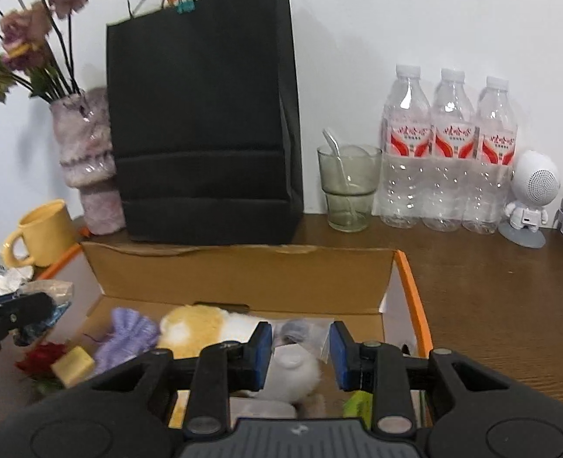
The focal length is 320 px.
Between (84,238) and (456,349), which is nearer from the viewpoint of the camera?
(456,349)

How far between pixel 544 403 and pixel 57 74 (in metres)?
0.577

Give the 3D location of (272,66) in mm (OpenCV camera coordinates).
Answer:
(-11, -175, 318)

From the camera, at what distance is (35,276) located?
0.395 metres

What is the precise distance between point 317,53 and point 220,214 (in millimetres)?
263

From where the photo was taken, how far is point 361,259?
0.261 meters

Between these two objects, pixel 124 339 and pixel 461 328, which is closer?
pixel 124 339

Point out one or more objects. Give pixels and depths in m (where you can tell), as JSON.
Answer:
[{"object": "robot speaker", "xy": [531, 196], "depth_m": 0.352}, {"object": "tan block", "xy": [73, 370], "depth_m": 0.185}, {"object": "red flower", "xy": [39, 364], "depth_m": 0.185}, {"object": "plush toy", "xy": [200, 322], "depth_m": 0.213}, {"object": "glass", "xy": [348, 187]}, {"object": "clear plastic bag", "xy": [300, 333]}]

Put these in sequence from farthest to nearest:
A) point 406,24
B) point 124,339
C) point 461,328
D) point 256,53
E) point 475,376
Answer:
1. point 406,24
2. point 256,53
3. point 461,328
4. point 124,339
5. point 475,376

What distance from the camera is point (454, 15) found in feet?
1.083

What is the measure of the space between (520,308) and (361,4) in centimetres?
43.0

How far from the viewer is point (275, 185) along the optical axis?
0.384 metres

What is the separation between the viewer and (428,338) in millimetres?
165

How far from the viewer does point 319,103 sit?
1.448ft

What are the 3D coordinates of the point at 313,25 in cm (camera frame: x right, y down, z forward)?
(4.0, -28.6, 39.0)

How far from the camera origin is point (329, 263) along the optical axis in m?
0.268

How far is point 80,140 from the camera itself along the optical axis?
41.2 centimetres

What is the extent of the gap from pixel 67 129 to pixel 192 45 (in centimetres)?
23.8
